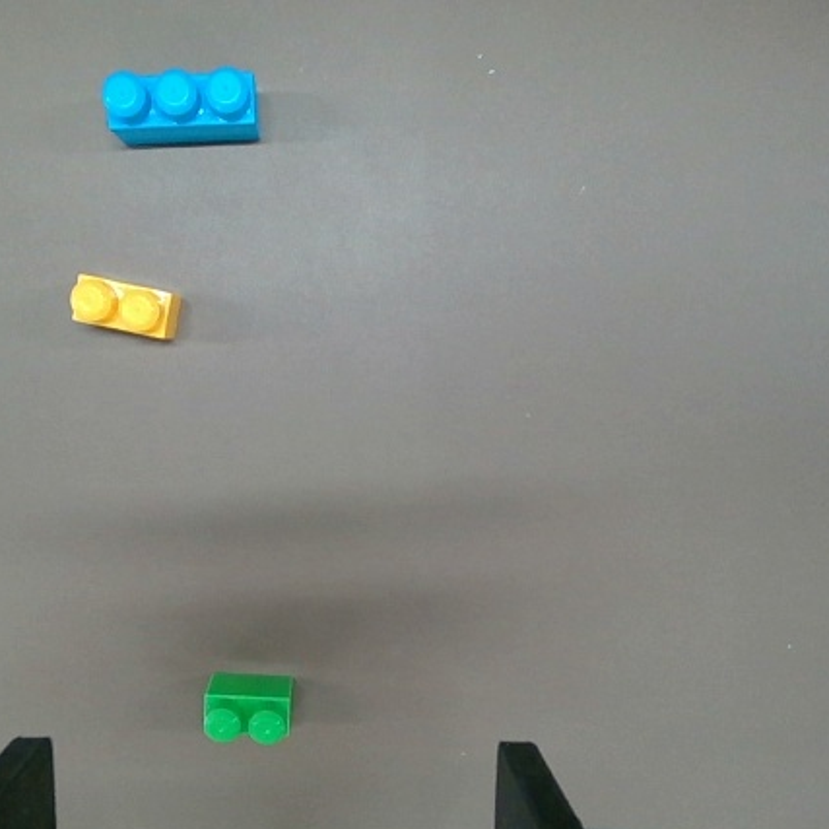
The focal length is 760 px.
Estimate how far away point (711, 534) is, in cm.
56.7
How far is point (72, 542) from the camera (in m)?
0.564
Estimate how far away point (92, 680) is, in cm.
58.4
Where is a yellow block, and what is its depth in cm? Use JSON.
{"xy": [101, 301], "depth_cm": 47.8}
